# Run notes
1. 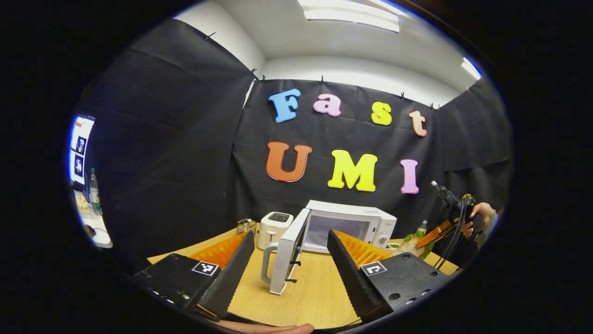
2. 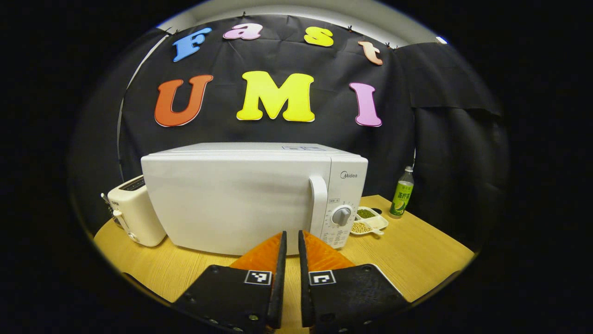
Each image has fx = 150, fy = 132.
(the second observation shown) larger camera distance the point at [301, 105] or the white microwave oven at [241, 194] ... point at [301, 105]
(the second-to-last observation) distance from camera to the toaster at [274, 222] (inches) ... 20.6
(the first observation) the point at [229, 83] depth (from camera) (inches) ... 32.2
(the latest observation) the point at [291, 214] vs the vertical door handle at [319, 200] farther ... point at [291, 214]
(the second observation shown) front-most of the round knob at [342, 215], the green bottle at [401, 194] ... round knob
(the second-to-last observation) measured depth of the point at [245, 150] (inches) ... 39.5
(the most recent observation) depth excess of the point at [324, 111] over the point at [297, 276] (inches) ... 16.0
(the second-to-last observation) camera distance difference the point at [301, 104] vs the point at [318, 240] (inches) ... 20.0
